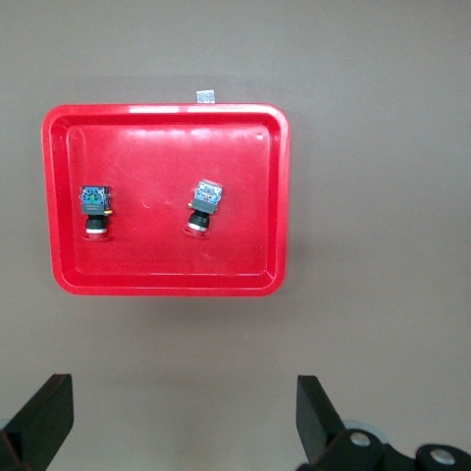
[INFO] the red tray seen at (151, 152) side relative to gripper (left/right): Left
[INFO] hand-cam up/down offset from the gripper's centerline to the red tray: Up 15.1 centimetres
[INFO] end effector to the red tray axial: 38.2 centimetres
